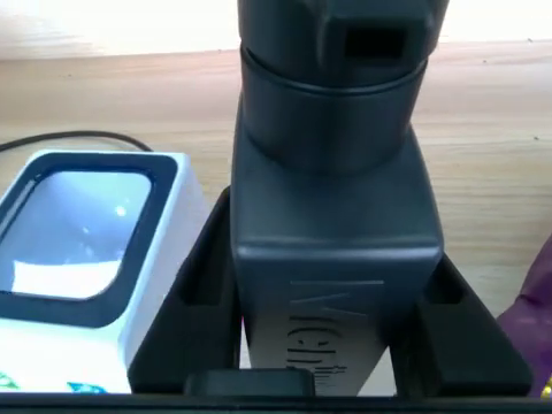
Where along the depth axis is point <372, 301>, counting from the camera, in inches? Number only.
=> 3.1
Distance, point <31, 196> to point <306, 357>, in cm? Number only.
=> 16.3
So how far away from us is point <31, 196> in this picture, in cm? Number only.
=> 18.7
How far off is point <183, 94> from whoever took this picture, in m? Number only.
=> 0.366
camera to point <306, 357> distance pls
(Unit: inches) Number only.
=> 3.9
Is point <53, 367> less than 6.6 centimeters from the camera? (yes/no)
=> No.
